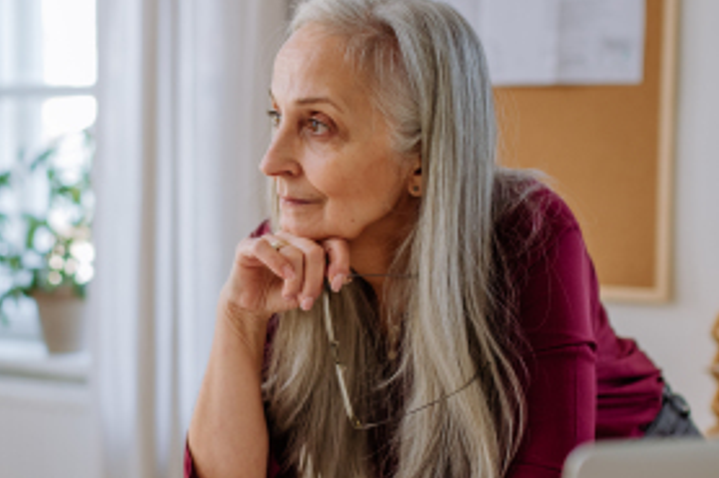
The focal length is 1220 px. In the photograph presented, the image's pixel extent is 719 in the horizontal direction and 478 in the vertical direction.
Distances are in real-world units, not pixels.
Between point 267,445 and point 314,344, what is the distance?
0.47 ft

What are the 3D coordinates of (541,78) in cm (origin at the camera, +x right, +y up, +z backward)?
(36, 32, -252)

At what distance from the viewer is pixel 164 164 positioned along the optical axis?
2711 millimetres

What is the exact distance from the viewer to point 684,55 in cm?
243

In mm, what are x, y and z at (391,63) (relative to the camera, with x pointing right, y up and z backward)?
(36, 203, -1442)

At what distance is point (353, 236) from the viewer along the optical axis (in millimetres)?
1501

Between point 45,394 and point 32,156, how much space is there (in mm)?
733

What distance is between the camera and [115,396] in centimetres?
280

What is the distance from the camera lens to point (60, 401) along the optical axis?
9.96ft

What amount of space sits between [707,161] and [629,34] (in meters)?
0.29

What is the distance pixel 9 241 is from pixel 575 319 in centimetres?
231

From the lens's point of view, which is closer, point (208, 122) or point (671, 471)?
point (671, 471)

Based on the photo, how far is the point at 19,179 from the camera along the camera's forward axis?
3340 mm

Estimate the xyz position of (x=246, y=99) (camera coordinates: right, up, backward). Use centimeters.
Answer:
(-25, 30, -266)

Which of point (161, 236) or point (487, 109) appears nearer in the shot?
point (487, 109)

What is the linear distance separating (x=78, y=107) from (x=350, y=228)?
207 cm

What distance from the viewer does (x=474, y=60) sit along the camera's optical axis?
1.49m

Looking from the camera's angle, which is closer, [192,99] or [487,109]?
[487,109]

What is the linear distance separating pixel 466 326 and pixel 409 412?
134mm

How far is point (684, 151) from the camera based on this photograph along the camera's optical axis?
2.44 metres

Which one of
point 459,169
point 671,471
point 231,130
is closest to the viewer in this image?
point 671,471

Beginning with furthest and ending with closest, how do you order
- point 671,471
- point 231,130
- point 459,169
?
1. point 231,130
2. point 459,169
3. point 671,471

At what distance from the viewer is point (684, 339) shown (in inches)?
96.4
